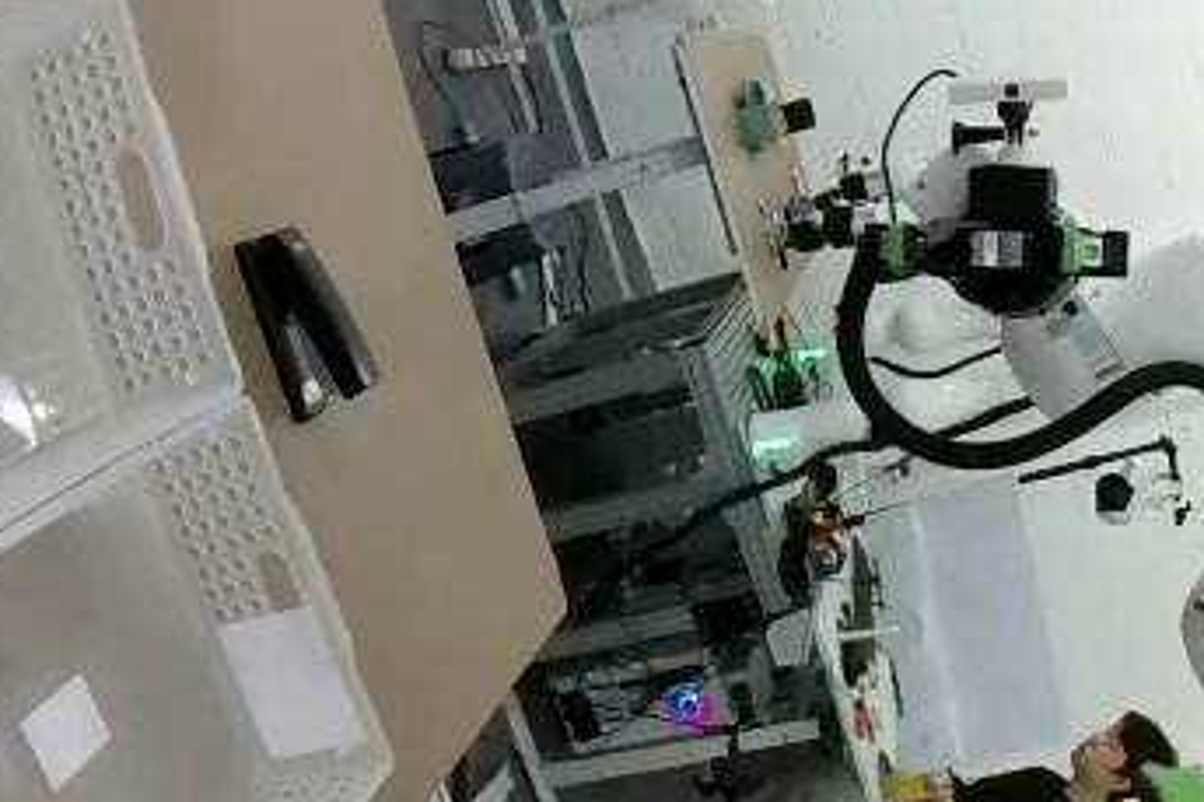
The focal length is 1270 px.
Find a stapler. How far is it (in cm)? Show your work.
Position in the image: (299, 316)
Edge pixels: (262, 337), (346, 301)
Span in the image = sqrt((346 - 262)^2 + (337 - 301)^2) = 91 px
Actual span: about 5.6 cm
Distance = focal length * actual span / span in the image = 1270 * 5.6 / 91 = 78.2 cm
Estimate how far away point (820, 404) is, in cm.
268.4
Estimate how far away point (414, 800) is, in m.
0.779
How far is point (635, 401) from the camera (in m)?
2.511
